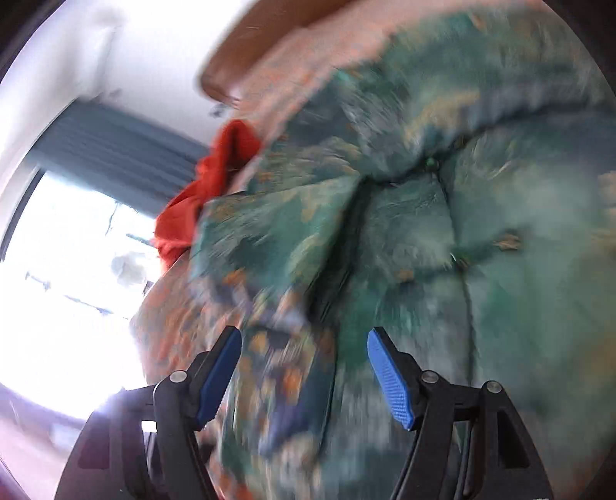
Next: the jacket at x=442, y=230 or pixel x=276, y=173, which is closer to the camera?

the jacket at x=442, y=230

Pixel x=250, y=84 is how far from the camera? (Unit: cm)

121 centimeters

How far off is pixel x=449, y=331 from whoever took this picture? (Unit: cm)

10 centimeters

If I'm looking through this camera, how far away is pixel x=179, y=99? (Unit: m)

1.58 meters

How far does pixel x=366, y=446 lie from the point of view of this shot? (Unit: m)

0.10 meters

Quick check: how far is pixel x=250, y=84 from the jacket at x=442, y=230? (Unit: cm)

167 centimeters

